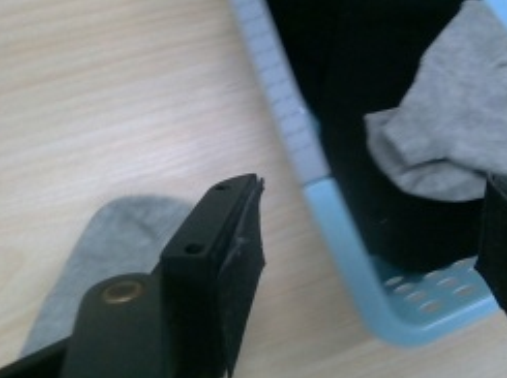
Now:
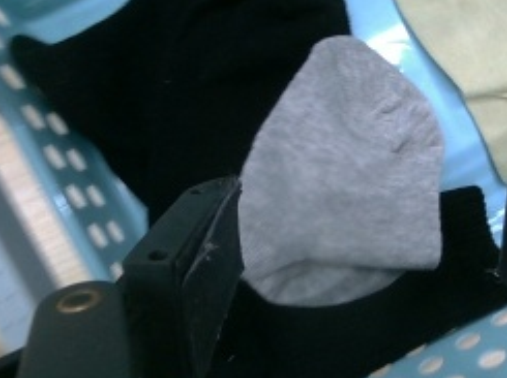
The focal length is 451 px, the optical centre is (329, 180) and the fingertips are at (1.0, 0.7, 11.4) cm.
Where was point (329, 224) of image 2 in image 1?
[465, 134]
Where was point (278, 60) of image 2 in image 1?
[431, 11]
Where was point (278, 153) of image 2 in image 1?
[436, 73]
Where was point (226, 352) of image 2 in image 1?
[378, 216]
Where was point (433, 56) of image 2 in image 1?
out of view
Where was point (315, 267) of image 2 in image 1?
[446, 168]
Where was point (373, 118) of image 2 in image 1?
[493, 68]
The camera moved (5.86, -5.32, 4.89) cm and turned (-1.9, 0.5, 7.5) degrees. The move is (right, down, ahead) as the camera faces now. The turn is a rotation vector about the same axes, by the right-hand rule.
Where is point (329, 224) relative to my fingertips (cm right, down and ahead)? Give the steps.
Same point in image 1: (465, 134)
Lens distortion: small
Corrected for the turn = (465, 134) rotated by (1.9, -0.5, -7.5) degrees = (453, 102)
Shift in x = 453 - 329 = 124 px
Pixels from centre = 453 - 329 = 124 px
Depth = (focal length · move right - pixels from centre · move ahead) / shift = (451 · 5.86 - 124 · 4.89) / 124 = (2642.86 - 606.36) / 124 = 2036.5 / 124 = 16.4 cm
Right of the camera = (x - centre x) · depth / focal length = (329 - 329) · 16.4 / 451 = 0.0 cm
Down from the camera = (y - centre y) · depth / focal length = (224 - 180) · 16.4 / 451 = 1.6 cm
From the fingertips = (right, down, depth) - fingertips = (0.0, 1.6, 16.4) - (1.0, 0.7, 11.4) = (-1.0, 0.9, 5.0) cm
Is that point where the fingertips would close? no
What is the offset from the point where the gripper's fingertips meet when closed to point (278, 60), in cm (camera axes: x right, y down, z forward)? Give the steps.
Same point in image 1: (431, 11)
Lens distortion: small
Corrected for the turn = (431, 11) rotated by (1.9, -0.5, -7.5) degrees = (404, -18)
Shift in x = 404 - 278 = 126 px
Pixels from centre = 404 - 329 = 75 px
Depth = (focal length · move right - pixels from centre · move ahead) / shift = (451 · 5.86 - 75 · 4.89) / 126 = (2642.86 - 366.75) / 126 = 2276.11 / 126 = 18.1 cm
Right of the camera = (x - centre x) · depth / focal length = (278 - 329) · 18.1 / 451 = -2.0 cm
Down from the camera = (y - centre y) · depth / focal length = (60 - 180) · 18.1 / 451 = -4.8 cm
From the fingertips = (right, down, depth) - fingertips = (-2.0, -4.8, 18.1) - (1.0, 0.7, 11.4) = (-3.0, -5.5, 6.7) cm
Is that point where the fingertips would close? no
